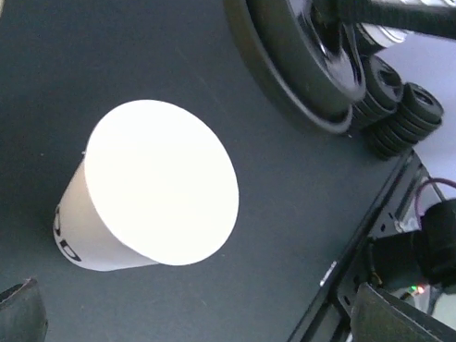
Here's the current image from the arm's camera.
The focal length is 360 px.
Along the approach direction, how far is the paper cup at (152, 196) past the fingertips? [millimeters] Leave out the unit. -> 78
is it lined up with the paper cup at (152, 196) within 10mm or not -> nope
